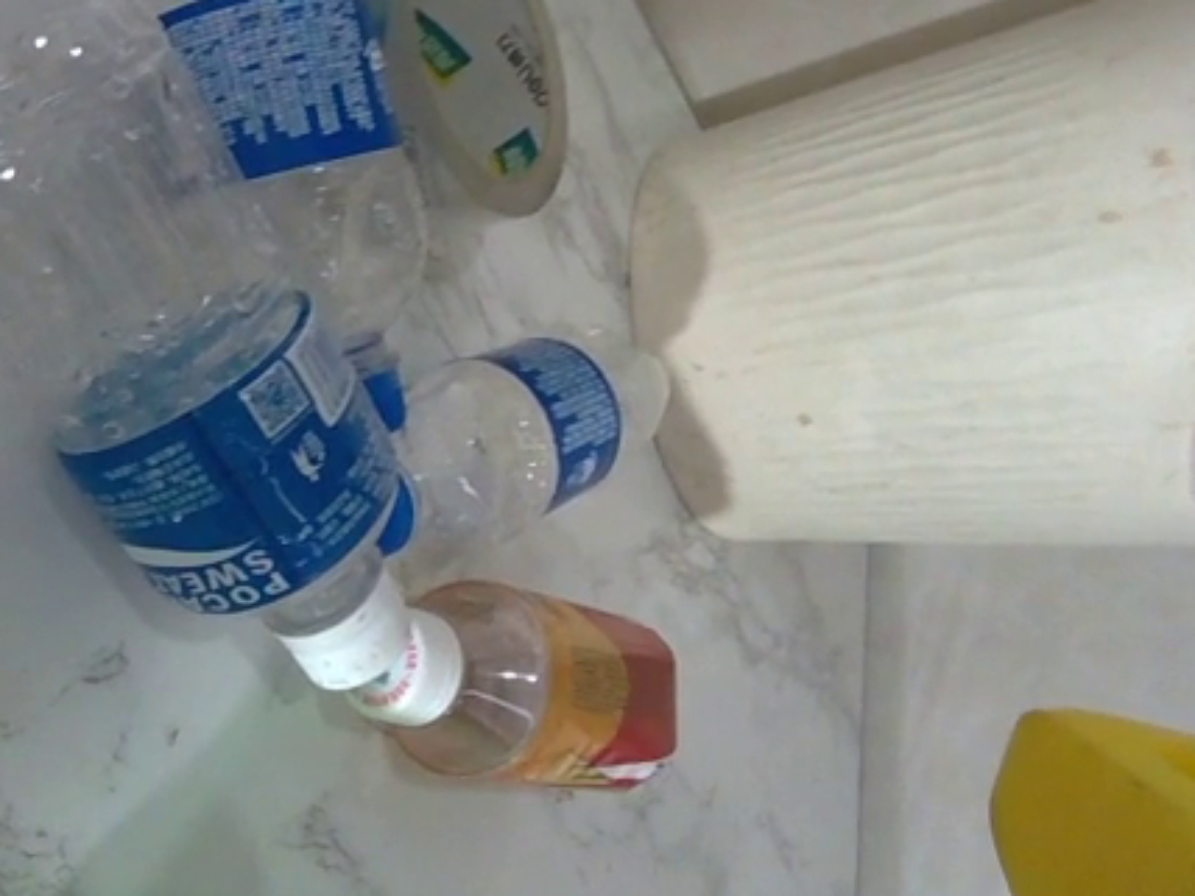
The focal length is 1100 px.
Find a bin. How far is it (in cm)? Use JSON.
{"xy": [942, 314], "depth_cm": 43.2}
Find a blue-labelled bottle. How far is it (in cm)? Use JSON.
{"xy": [230, 456], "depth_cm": 21.3}
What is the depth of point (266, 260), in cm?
22.5
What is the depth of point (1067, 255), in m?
0.403
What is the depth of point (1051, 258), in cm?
40.7
